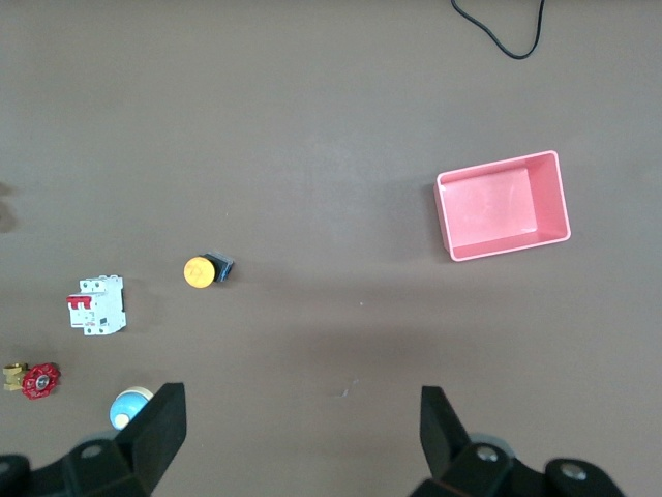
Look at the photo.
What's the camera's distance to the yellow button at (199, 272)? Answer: 49.8 cm
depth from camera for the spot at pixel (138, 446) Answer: 11.4 cm
